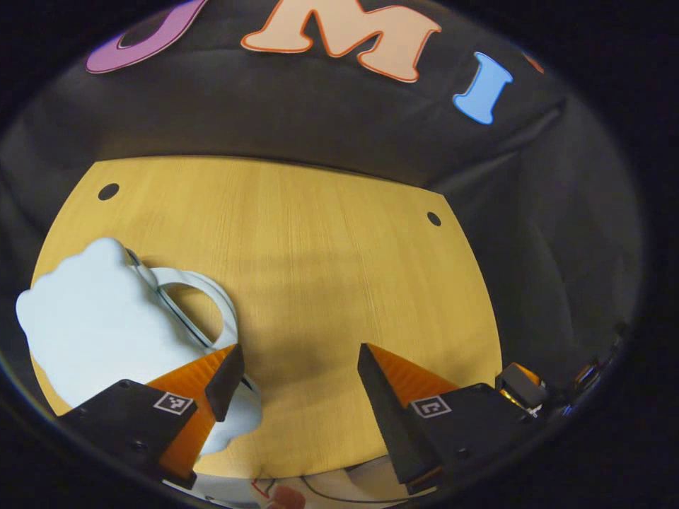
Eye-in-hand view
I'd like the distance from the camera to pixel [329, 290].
14.8 inches
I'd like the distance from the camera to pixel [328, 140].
17.4 inches
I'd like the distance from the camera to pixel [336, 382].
11.9 inches
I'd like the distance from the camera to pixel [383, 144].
18.7 inches
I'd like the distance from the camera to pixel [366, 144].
18.5 inches
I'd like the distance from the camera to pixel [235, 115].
12.9 inches
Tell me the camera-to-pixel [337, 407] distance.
11.0 inches
